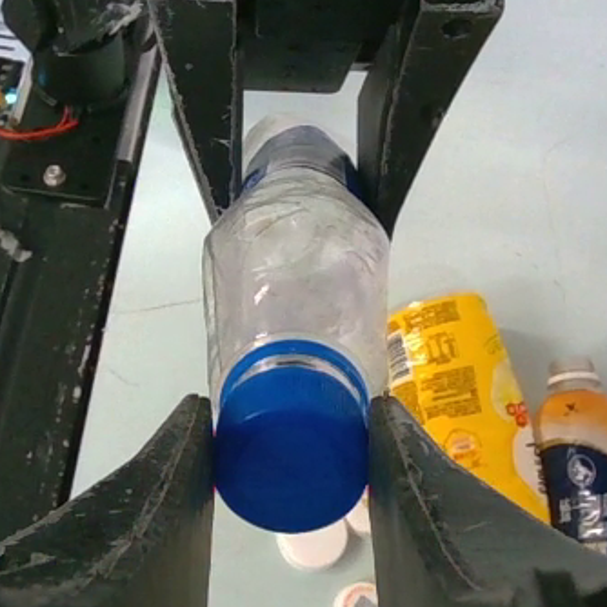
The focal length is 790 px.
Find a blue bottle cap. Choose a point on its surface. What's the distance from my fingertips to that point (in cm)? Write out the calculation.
Where the fingertips would meet: at (291, 413), depth ≈ 14.9 cm
Blue bottle cap: at (291, 435), depth ≈ 13.5 cm
Ahead = object depth - fingertip depth = 13.5 - 14.9 = -1.4 cm
Right of the fingertips ≈ 0.0 cm
Down from the fingertips ≈ 0.2 cm
Total distance = √(ahead² + right² + down²) = √((-1.4)² + 0.0² + 0.2²) = 1.4 cm
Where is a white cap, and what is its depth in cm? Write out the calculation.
Position in the image: (308, 558)
Edge pixels: (283, 556), (347, 540)
Size in the image = √((347 - 283)² + (556 - 540)²) = 66 px
Real size ≈ 3.8 cm
Distance from the camera = focal length × real size / size in the image = 790 × 3.8 / 66 = 45.5 cm
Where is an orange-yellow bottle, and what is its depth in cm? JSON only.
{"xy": [591, 489], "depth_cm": 43.3}
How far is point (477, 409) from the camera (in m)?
0.453
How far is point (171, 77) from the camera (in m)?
0.211
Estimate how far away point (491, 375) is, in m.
0.458
